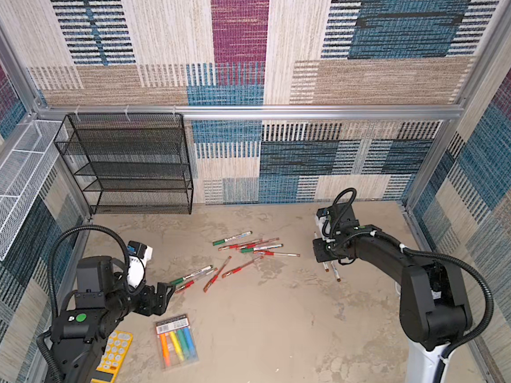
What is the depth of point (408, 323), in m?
0.58
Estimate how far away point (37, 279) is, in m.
0.96
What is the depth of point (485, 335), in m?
0.90
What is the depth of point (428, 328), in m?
0.54
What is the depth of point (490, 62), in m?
0.85
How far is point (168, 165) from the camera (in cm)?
113.6
